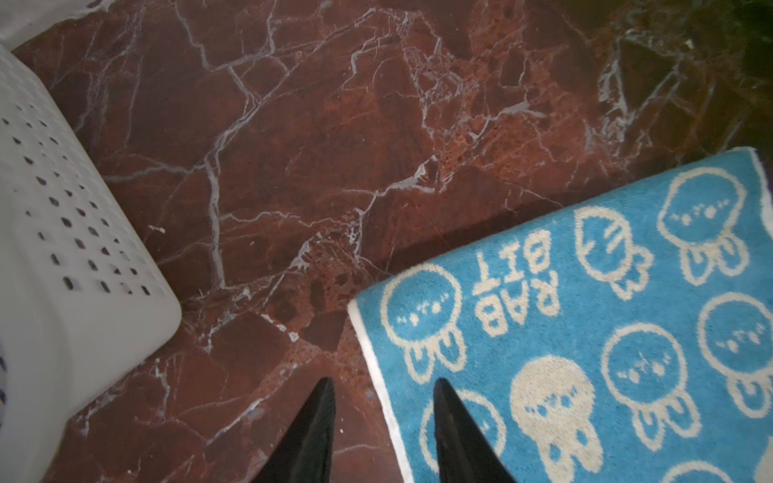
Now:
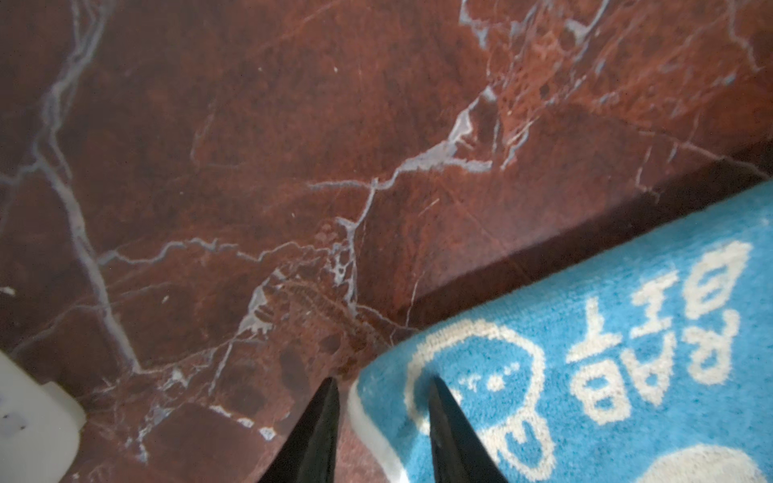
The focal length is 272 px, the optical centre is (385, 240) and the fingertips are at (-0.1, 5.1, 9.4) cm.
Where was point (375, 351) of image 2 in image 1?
[367, 285]
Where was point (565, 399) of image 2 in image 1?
[472, 319]
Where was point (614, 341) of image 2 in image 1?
[497, 284]
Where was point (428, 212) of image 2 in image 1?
[402, 210]
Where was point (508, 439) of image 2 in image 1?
[440, 344]
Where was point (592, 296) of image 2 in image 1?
[479, 251]
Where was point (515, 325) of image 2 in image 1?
[443, 263]
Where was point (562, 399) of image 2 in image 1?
[470, 319]
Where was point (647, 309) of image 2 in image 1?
[509, 263]
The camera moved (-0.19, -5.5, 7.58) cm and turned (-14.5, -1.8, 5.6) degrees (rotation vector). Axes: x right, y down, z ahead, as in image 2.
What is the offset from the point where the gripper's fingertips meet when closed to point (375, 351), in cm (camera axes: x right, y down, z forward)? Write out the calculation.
Match in image 1: (367, 285)
Lens distortion: small
Without the rotation = (367, 285) rotated by (14.5, 1.8, -5.6) degrees = (377, 217)
Disparity in y = 217 - 351 = -134 px
Pixels from centre = 217 - 240 = -23 px
Depth = (focal length · move down - pixels from centre · move ahead) / disparity = (272 · (-5.5) - (-23) · 7.58) / (-134) = (-1496 - (-174.34)) / (-134) = -1321.66 / (-134) = 9.9 cm
Right of the camera ≈ -0.3 cm
Down from the camera ≈ 3.8 cm
Offset = (right, down, depth) - fingertips = (-0.3, 3.8, 9.9) - (-0.1, 5.1, 9.4) = (-0.2, -1.3, 0.5) cm
Between the fingers? maybe
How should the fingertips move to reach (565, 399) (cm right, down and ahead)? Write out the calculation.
Match in image 1: (472, 319)
Lens distortion: small
Without the rotation = (472, 319) rotated by (14.5, 1.8, -5.6) degrees = (482, 240)
Disparity in y = 240 - 399 = -159 px
Pixels from centre = 240 - 240 = 0 px
Depth = (focal length · move down - pixels from centre · move ahead) / disparity = (272 · (-5.5) - 0 · 7.58) / (-159) = (-1496 - 0) / (-159) = -1496 / (-159) = 9.4 cm
Right of the camera ≈ 6.3 cm
Down from the camera ≈ 5.2 cm
Offset = (right, down, depth) - fingertips = (6.3, 5.2, 9.4) - (-0.1, 5.1, 9.4) = (6.4, 0.1, 0.0) cm
Between the fingers? no
